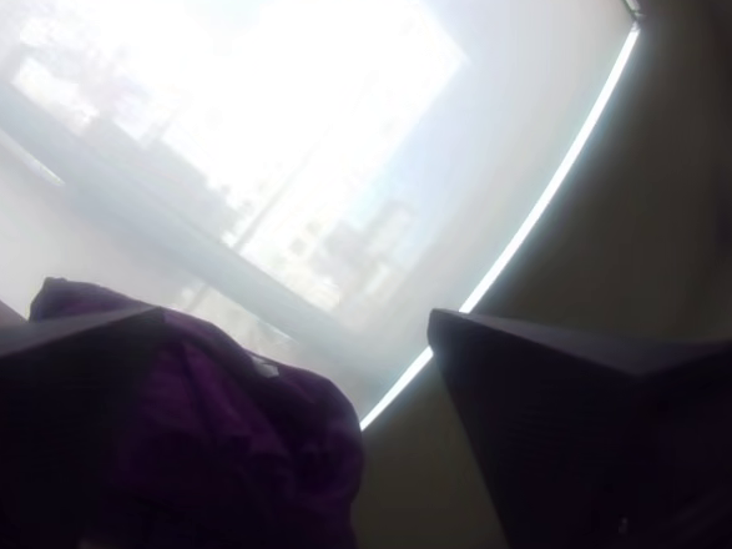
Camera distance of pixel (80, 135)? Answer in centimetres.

Approximately 48.3 centimeters.

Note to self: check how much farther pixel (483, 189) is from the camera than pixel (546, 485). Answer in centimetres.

Pixel (483, 189) is 69.1 centimeters farther back.

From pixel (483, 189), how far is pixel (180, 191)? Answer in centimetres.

Estimated: 52.2 centimeters.

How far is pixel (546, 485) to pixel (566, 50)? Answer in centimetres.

89.7 centimeters or so.

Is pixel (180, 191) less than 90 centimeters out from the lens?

yes

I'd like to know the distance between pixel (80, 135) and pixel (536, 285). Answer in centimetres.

83.3 centimeters

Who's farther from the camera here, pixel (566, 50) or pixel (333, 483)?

Pixel (566, 50) is deeper.

